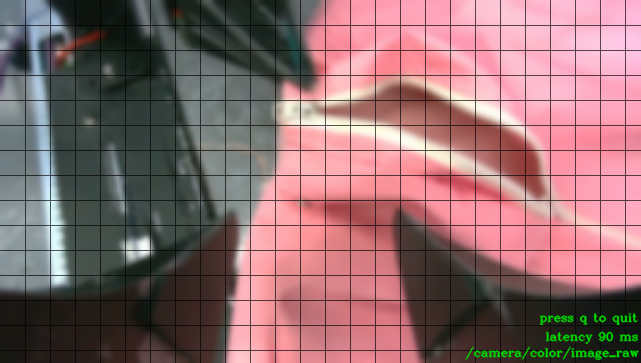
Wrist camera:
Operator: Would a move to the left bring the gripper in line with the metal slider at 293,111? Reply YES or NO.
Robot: YES
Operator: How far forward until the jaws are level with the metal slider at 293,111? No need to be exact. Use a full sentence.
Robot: The fingertips would draw level with the metal slider at 293,111 after a forward move of 0.07 m.
